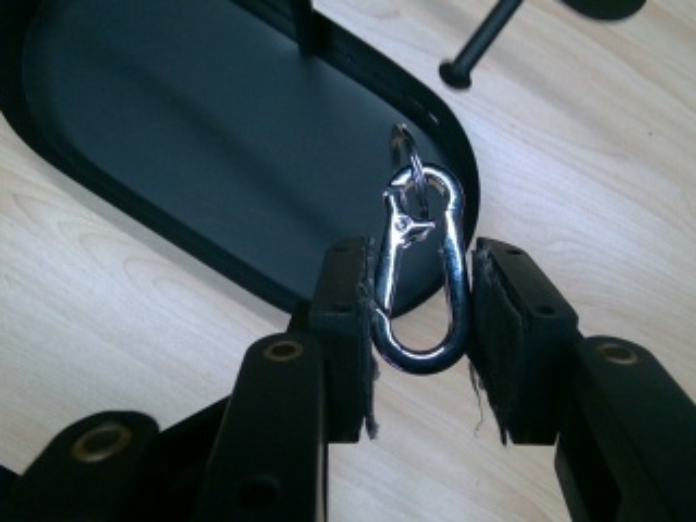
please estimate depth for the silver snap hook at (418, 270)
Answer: Approximately 29.7 cm
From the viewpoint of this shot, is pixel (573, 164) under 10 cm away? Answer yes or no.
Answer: No
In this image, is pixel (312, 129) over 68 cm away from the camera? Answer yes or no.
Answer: No
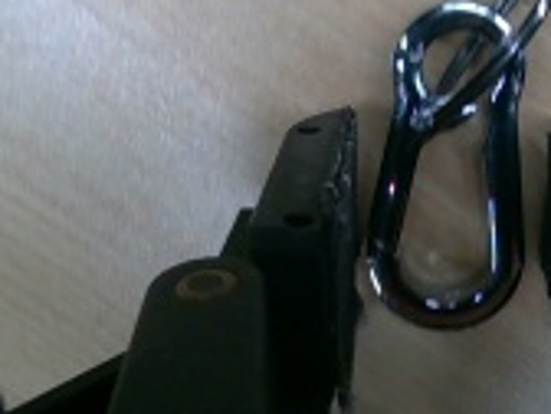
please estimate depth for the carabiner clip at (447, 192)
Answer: Approximately 9.3 cm
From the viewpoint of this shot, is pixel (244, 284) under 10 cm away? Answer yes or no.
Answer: Yes
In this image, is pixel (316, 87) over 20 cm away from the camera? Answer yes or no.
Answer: No
